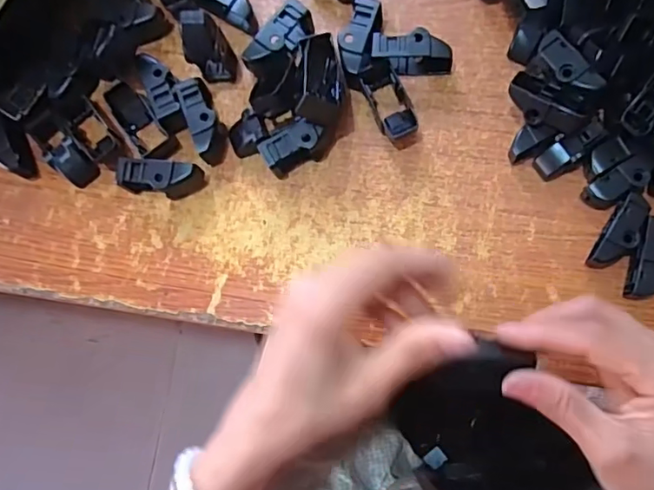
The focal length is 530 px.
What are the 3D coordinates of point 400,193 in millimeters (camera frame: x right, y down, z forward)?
(47, -31, 339)

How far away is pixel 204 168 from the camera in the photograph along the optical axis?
357 mm

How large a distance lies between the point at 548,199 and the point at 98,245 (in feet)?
0.947

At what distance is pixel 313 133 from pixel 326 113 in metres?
0.014

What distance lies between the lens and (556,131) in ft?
1.022

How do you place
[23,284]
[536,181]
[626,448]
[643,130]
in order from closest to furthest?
[626,448] → [643,130] → [536,181] → [23,284]

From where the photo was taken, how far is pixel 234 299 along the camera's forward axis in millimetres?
341

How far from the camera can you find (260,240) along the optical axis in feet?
1.139

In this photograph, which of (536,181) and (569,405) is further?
(536,181)

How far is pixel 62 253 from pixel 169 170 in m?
0.094

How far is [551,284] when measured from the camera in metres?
0.312

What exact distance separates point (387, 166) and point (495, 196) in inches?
2.76

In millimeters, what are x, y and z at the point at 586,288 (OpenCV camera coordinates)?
(156, 26, 309)

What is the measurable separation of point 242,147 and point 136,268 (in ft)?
0.340

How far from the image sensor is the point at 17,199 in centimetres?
37.6

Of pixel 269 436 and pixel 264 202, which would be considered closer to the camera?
pixel 269 436

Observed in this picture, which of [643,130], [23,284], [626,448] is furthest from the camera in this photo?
[23,284]

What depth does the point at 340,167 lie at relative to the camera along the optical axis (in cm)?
34.9

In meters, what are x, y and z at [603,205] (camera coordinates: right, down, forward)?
(0.163, -0.023, 0.307)

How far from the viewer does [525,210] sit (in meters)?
0.325

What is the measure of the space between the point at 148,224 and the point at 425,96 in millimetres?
198

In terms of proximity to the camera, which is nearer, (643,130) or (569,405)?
(569,405)

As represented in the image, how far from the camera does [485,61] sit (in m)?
0.349
